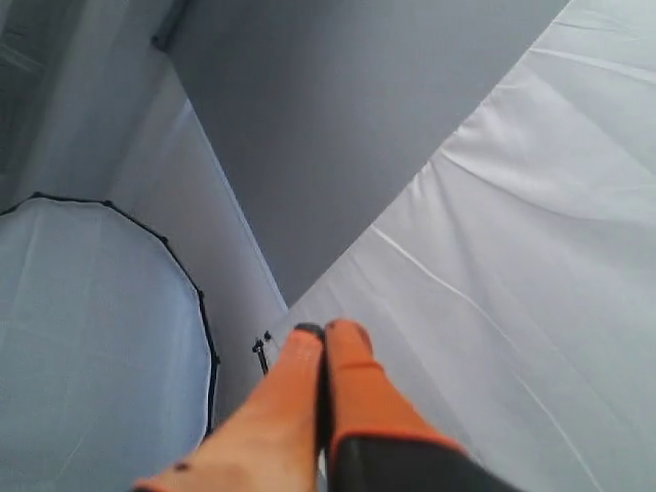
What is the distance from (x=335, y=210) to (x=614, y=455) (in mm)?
349

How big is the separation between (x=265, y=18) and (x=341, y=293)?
47.4 cm

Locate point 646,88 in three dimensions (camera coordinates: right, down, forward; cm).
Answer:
(21.3, -9.0, 34.0)

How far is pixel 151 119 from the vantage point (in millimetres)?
1098

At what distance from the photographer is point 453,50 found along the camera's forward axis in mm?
483

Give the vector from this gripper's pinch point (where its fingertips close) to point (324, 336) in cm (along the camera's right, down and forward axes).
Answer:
(0.0, -0.8, -1.5)

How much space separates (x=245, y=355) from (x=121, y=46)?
0.680 metres

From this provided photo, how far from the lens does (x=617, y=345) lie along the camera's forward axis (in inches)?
12.59

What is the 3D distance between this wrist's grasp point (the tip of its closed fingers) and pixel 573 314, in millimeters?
280

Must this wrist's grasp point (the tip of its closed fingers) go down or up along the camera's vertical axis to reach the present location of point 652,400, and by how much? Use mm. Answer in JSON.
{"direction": "down", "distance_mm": 72}

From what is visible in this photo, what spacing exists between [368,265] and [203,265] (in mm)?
390

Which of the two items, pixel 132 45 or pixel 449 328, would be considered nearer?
pixel 449 328

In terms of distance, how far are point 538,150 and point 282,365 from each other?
35.2cm

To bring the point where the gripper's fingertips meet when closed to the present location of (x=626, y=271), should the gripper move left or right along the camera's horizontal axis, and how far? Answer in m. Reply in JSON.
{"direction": "right", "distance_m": 0.191}

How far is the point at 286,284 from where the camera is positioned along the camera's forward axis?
0.619 meters

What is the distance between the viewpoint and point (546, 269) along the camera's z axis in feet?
1.195

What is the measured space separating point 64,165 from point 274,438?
3.988 ft

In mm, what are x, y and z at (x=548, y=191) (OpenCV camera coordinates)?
(164, -24, 376)

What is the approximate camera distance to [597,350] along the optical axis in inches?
12.93

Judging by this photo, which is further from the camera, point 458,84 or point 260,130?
point 260,130

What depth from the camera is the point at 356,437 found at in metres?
0.072

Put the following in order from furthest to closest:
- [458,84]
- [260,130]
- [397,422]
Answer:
[260,130]
[458,84]
[397,422]

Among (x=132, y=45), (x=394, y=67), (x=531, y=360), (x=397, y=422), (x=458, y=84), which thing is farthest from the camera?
(x=132, y=45)

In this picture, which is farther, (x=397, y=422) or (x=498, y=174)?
(x=498, y=174)

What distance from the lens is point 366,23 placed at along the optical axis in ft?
1.936

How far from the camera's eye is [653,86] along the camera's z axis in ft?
1.104

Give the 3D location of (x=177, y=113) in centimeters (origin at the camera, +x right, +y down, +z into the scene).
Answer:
(-29.0, -21.4, 98.9)
